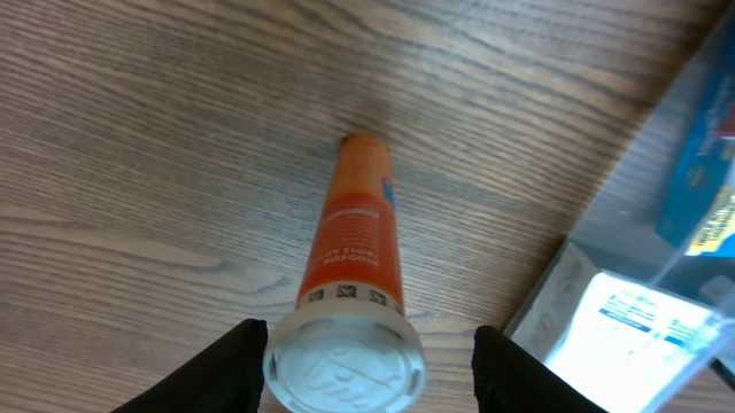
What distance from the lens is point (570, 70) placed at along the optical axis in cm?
17.7

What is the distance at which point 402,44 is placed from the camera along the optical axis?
17.4cm

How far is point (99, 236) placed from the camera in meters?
0.22

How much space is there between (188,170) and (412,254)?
0.14 m

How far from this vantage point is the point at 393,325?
0.265 ft

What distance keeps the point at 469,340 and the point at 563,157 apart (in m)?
0.14

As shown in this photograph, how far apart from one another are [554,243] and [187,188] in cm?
21.4

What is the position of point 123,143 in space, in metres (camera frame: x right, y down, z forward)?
(-0.132, -0.034, 0.198)

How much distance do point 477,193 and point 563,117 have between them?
57 millimetres

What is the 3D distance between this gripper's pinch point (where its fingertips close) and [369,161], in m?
0.09

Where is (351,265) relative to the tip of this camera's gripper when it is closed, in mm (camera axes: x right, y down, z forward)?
(-4, -19, 3)

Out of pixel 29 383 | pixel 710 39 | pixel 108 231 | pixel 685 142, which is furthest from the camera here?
pixel 29 383

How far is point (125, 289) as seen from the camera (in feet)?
0.79

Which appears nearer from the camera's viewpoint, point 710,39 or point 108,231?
point 710,39

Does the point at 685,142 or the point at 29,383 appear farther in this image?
the point at 29,383

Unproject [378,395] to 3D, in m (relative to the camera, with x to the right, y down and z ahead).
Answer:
(0.002, 0.042, 0.083)

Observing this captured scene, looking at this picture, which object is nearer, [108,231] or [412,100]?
[412,100]

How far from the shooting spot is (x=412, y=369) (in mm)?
81

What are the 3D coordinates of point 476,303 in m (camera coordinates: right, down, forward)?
(0.069, 0.062, 0.241)

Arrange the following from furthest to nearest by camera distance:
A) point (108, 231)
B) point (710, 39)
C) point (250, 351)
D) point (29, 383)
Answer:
point (29, 383) > point (108, 231) > point (710, 39) > point (250, 351)

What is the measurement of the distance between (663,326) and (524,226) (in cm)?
8.4

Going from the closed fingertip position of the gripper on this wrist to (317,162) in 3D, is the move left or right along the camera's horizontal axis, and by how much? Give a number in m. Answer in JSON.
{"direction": "left", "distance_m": 0.027}

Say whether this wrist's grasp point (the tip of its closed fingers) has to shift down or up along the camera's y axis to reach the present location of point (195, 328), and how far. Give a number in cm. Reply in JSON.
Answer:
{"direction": "down", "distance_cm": 5.0}

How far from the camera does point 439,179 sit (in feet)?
0.67

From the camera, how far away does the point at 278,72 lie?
18.0cm

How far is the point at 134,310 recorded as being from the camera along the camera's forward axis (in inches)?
9.83

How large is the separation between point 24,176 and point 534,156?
0.28 metres
